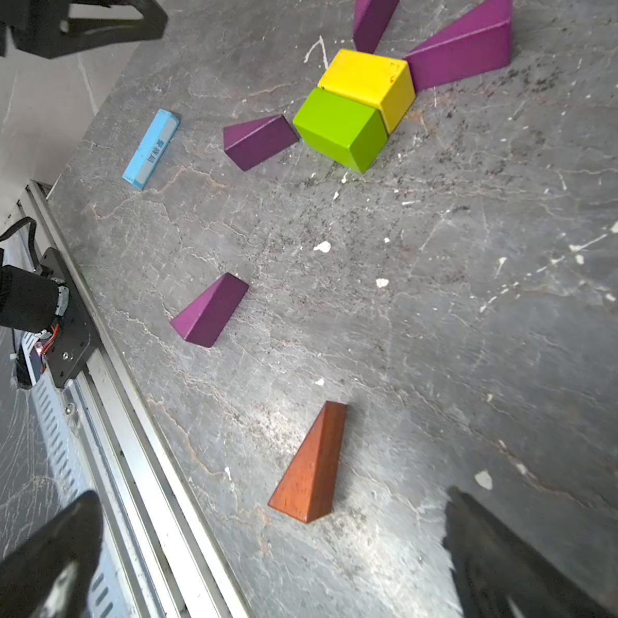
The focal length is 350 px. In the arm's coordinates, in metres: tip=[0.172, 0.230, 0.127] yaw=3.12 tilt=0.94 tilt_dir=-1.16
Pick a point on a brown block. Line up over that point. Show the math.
Brown block: pixel (303, 494)
Spot straight below the gripper: (389, 479)
Gap right in the picture ~ -0.038 m
Gap up in the picture ~ -0.006 m
Picture right, in the arm's axes = (cos(yaw), sin(yaw)) = (cos(3.12), sin(3.12)) = (-1.000, 0.022)
Picture up, in the arm's axes = (-sin(yaw), cos(yaw)) = (-0.022, -1.000)
Move = gap right * picture right + gap up * picture up = -0.038 * (-1.000, 0.022) + (-0.006) * (-0.022, -1.000) = (0.038, 0.005) m
Goal = tip + move = (0.172, 0.230) + (0.038, 0.005) = (0.210, 0.235) m
Length of the move = sqrt(0.038**2 + 0.005**2) = 0.038 m
Lined up before the move (within 0.02 m)? 0.038 >= 0.02, so no
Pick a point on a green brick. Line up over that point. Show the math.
Green brick: pixel (341, 127)
Spot straight below the gripper: (389, 479)
Gap right in the picture ~ -0.001 m
Gap up in the picture ~ 0.204 m
Picture right, in the arm's axes = (cos(yaw), sin(yaw)) = (cos(3.12), sin(3.12)) = (-1.000, 0.022)
Picture up, in the arm's axes = (-sin(yaw), cos(yaw)) = (-0.022, -1.000)
Move = gap right * picture right + gap up * picture up = -0.001 * (-1.000, 0.022) + 0.204 * (-0.022, -1.000) = (-0.003, -0.204) m
Goal = tip + move = (0.172, 0.230) + (-0.003, -0.204) = (0.169, 0.026) m
Length of the move = sqrt((-0.003)**2 + (-0.204)**2) = 0.204 m
Lined up before the move (within 0.02 m)? 0.204 >= 0.02, so no
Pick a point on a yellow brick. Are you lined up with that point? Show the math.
Yellow brick: pixel (368, 78)
Spot straight below the gripper: (389, 479)
Gap right in the picture ~ 0.020 m (as if seen from straight overhead; perspective puts the point's pixel left of the landing spot)
Gap up in the picture ~ 0.232 m
Picture right, in the arm's axes = (cos(yaw), sin(yaw)) = (cos(3.12), sin(3.12)) = (-1.000, 0.022)
Picture up, in the arm's axes = (-sin(yaw), cos(yaw)) = (-0.022, -1.000)
Move = gap right * picture right + gap up * picture up = 0.020 * (-1.000, 0.022) + 0.232 * (-0.022, -1.000) = (-0.025, -0.232) m
Goal = tip + move = (0.172, 0.230) + (-0.025, -0.232) = (0.147, -0.002) m
Length of the move = sqrt((-0.025)**2 + (-0.232)**2) = 0.233 m
Lined up (within 0.02 m)? 0.233 >= 0.02, so no
